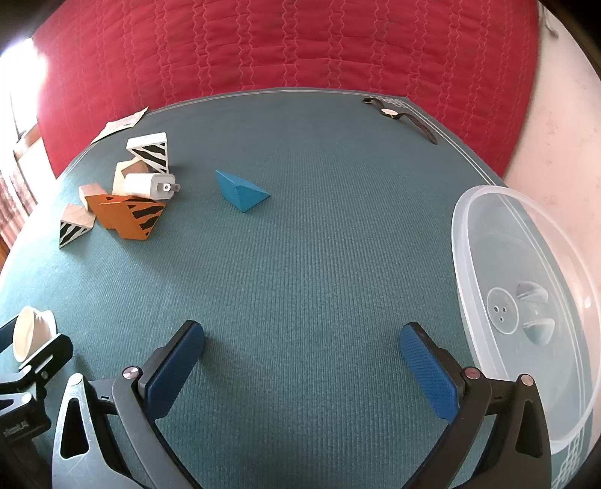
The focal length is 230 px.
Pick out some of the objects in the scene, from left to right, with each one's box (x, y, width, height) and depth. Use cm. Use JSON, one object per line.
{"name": "wooden block", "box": [98, 197, 68, 43], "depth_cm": 13.5}
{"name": "wooden block", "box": [112, 157, 33, 38], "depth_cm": 18.3}
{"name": "white power adapter", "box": [123, 173, 57, 27], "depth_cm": 15.4}
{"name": "wooden block", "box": [126, 132, 43, 41], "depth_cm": 16.9}
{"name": "blue triangular block", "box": [216, 170, 54, 42], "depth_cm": 15.5}

